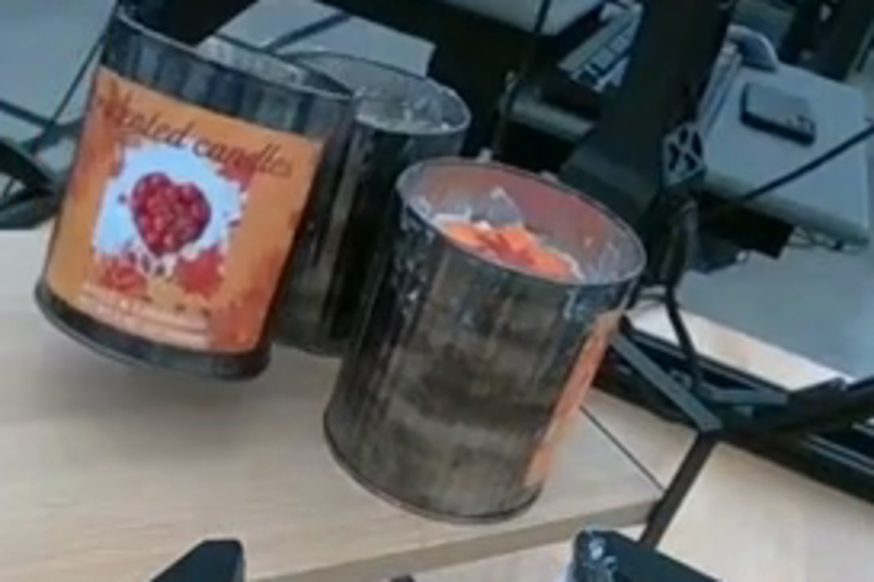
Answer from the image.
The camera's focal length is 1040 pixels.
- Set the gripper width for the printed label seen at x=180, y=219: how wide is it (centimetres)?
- 6.7cm
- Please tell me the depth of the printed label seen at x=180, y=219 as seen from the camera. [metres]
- 0.294m
